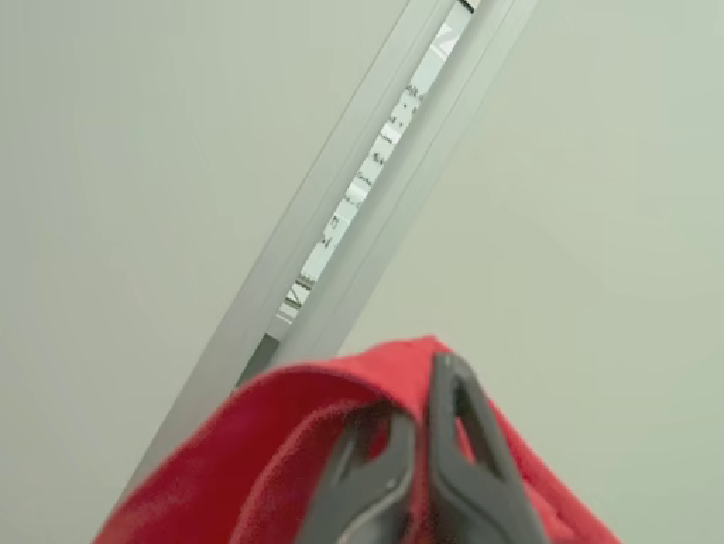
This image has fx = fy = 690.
What is the distance between the camera and the spot at (692,125) (cm)? A rough figure will do.
Answer:
That's 65 centimeters.
How far does the camera sit from the metal frame strip located at (424,147) (cm)? A rough figure will do.
Answer:
It's roughly 52 centimeters from the lens.
How far back from the lens is the spot at (477,41) (cm)? A rough figure will do.
Answer:
54 centimeters or so.
If I'm looking through this camera, how far away is the spot at (435,130) (cm)? A rough figure will do.
Answer:
53 centimeters or so.
depth of the spot at (88,317)
[cm] A rough figure will do.
Answer:
I'd say 43 centimeters.
How much larger is the depth of the spot at (466,67) than that of the spot at (122,250) (cm)? A rough figure will do.
Answer:
By about 10 centimeters.
please estimate depth for the spot at (463,40)
[cm] A rough figure will do.
Answer:
54 centimeters, roughly.
How far would I have to move to get from the metal frame strip located at (424,147) to the spot at (122,250) in a straight line (cm)? A rough figure will do.
Answer:
That's roughly 23 centimeters.
